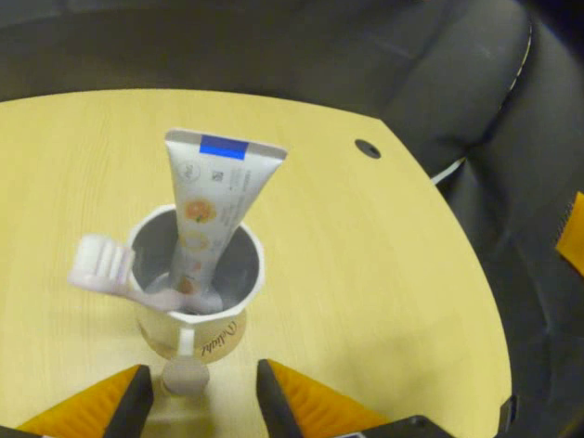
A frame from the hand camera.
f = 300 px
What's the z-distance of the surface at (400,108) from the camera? 67.7 cm.
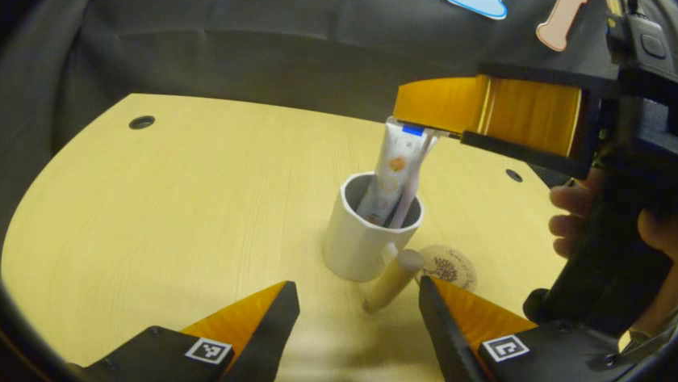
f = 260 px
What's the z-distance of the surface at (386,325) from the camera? 23.9 cm.
